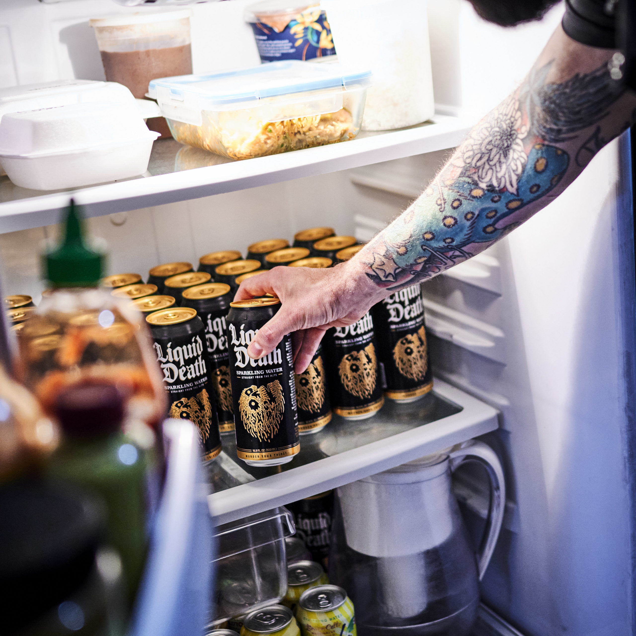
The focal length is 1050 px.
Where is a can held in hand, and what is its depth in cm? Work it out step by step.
Pixel: (261, 388)
Endpoints: (250, 299), (271, 465)
Size in pixels = sqrt((271 - 250)**2 + (465 - 299)**2) = 167 px
Actual size ~ 16.0 cm
Distance = focal length * actual size / size in pixels = 1050 * 16.0 / 167 = 100.6 cm
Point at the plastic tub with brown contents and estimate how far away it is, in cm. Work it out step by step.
Pixel: (144, 51)
Endpoints: (125, 15), (170, 135)
Size in pixels = sqrt((170 - 125)**2 + (135 - 15)**2) = 128 px
Actual size ~ 13.1 cm
Distance = focal length * actual size / size in pixels = 1050 * 13.1 / 128 = 107.5 cm
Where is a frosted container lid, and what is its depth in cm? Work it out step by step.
Pixel: (256, 84)
Endpoints: (147, 94), (370, 73)
Size in pixels = sqrt((370 - 147)**2 + (94 - 73)**2) = 224 px
Actual size ~ 21.1 cm
Distance = focal length * actual size / size in pixels = 1050 * 21.1 / 224 = 98.9 cm
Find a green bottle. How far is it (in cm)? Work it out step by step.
Pixel: (105, 469)
Endpoints: (77, 385), (130, 602)
Size in pixels = sqrt((130 - 77)**2 + (602 - 385)**2) = 223 px
Actual size ~ 12.4 cm
Distance = focal length * actual size / size in pixels = 1050 * 12.4 / 223 = 58.4 cm
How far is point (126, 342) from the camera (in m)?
0.620
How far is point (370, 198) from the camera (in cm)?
128.0
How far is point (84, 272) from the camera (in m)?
0.587
